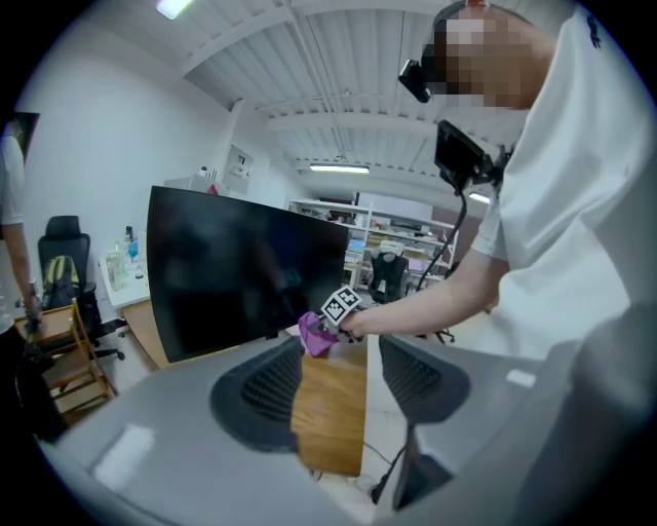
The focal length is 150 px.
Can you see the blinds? no
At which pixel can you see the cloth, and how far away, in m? (310, 336), 0.46 metres
